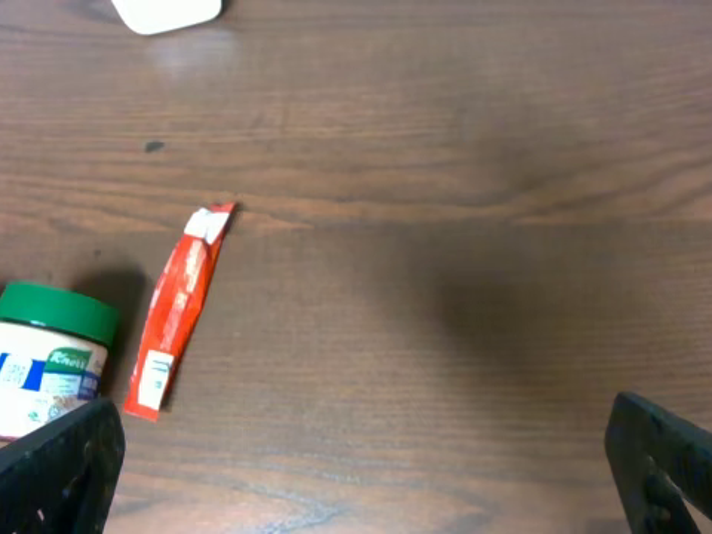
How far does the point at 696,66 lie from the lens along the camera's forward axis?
365 millimetres

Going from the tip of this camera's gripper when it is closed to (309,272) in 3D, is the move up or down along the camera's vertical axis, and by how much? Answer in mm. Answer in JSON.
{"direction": "up", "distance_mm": 31}

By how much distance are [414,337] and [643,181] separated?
0.195 metres

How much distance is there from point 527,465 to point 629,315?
0.114 meters

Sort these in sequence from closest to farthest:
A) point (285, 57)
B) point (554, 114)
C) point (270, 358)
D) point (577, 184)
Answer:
point (270, 358) → point (577, 184) → point (554, 114) → point (285, 57)

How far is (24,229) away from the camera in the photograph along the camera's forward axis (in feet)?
1.207

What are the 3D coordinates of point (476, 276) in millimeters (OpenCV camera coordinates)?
(80, 6, 319)

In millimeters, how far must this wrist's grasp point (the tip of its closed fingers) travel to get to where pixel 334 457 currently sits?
206

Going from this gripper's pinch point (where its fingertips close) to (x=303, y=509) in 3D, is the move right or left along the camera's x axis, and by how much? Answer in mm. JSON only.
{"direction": "left", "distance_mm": 30}

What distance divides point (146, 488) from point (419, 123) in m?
0.311

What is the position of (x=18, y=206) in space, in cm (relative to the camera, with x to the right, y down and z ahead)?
(-26.6, -4.7, 37.7)

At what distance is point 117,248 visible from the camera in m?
0.353

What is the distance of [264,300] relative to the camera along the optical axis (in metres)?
0.327

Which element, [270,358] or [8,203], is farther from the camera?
[8,203]

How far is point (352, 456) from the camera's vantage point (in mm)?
285

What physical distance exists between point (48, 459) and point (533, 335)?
0.278 metres

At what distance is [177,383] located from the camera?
31.2 cm

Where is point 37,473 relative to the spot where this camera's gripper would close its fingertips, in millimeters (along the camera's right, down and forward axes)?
(-47, -4, -25)

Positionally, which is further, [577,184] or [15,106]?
[15,106]

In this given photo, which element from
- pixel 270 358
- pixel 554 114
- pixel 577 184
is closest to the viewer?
pixel 270 358

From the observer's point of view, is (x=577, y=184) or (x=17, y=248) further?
(x=17, y=248)

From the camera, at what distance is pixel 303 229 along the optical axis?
1.131 ft

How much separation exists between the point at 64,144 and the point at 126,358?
0.654 ft

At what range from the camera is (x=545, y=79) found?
1.227 ft

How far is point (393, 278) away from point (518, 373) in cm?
9.8

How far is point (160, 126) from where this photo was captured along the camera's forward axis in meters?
0.393

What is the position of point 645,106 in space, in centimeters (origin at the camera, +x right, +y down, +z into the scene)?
(21.7, -12.0, 35.6)
